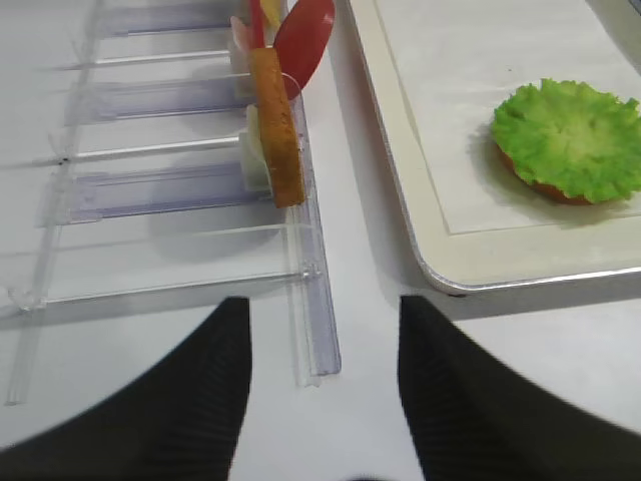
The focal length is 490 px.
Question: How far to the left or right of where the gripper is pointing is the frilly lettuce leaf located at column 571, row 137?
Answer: right 180 mm

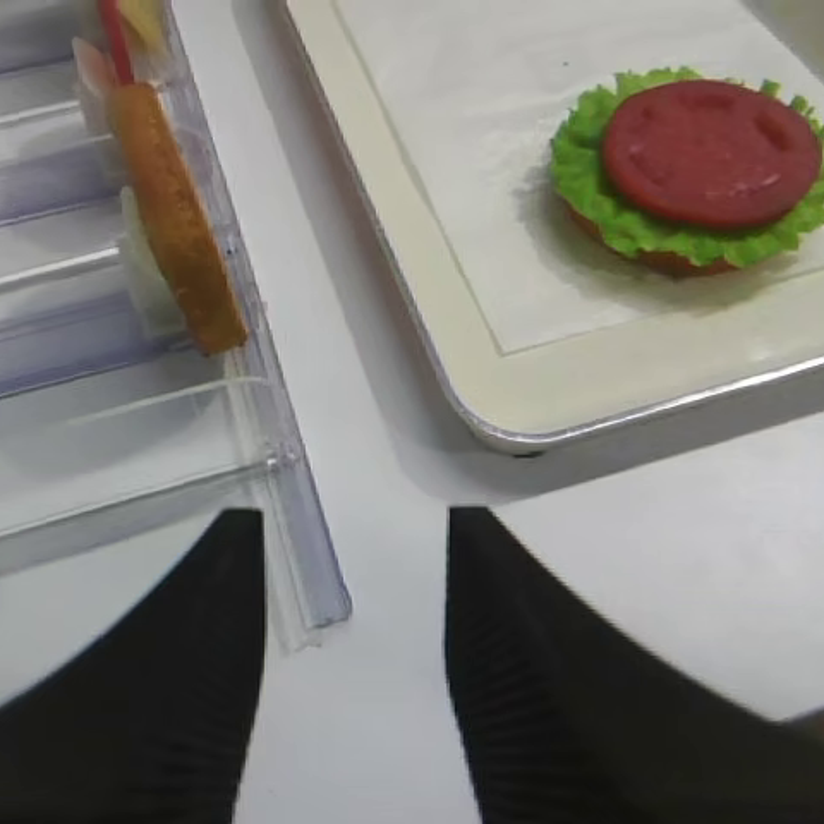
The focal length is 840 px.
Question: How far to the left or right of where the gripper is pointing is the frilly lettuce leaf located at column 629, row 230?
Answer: right 113 mm

